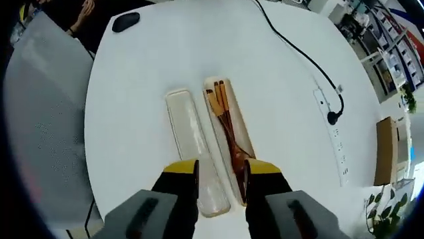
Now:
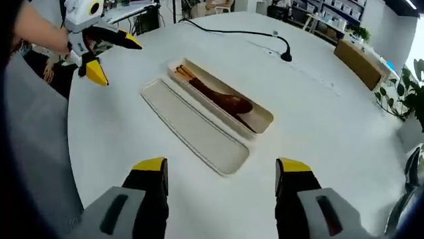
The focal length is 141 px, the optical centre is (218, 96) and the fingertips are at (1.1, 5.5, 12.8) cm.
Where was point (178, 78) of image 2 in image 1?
[209, 105]
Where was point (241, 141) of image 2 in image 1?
[229, 198]
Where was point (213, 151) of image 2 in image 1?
[204, 194]
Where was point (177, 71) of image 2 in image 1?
[213, 91]
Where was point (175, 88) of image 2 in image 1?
[202, 115]
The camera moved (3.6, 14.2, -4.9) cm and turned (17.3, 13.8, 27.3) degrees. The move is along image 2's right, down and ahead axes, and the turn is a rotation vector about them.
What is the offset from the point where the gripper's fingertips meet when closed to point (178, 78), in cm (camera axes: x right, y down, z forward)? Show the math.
In image 1: (209, 105)
Lens distortion: small
Without the rotation = (209, 105) rotated by (-17.3, -13.8, -27.3) degrees = (190, 162)
Parallax in y = 162 - 78 = 84 px
Pixels from centre = 162 - 96 = 66 px
Depth = (focal length * move down - pixels from centre * move ahead) / parallax = (141 * 14.2 - 66 * (-4.9)) / 84 = (2002.2 - (-323.4)) / 84 = 2325.6 / 84 = 27.7 cm
Right of the camera ≈ -8.1 cm
Down from the camera ≈ -3.7 cm
Offset = (right, down, depth) - fingertips = (-8.1, -3.7, 27.7) - (1.1, 5.5, 12.8) = (-9.2, -9.2, 14.9) cm
If I closed now, would that point be between the fingertips? no
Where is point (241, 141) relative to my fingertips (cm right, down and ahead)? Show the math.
In image 1: (229, 198)
Lens distortion: too large to triangulate
Depth ≈ 19.9 cm
Right of the camera ≈ 3.4 cm
Down from the camera ≈ 6.6 cm
Offset = (right, down, depth) - fingertips = (3.4, 6.6, 19.9) - (1.1, 5.5, 12.8) = (2.3, 1.1, 7.1) cm
If I closed now, would that point be between the fingertips? no
